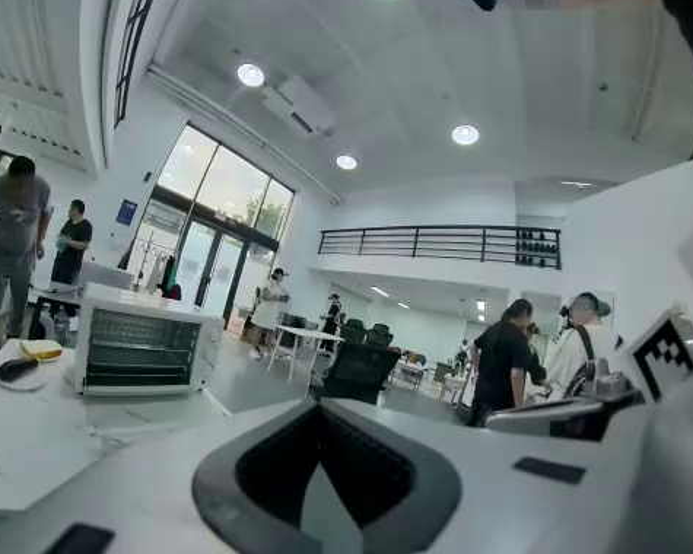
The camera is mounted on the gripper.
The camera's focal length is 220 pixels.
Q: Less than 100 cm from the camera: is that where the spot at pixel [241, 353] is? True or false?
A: false
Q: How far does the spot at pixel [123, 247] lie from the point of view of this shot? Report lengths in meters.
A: approx. 2.77 m
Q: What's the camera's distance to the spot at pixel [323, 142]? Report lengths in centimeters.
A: approx. 498 cm
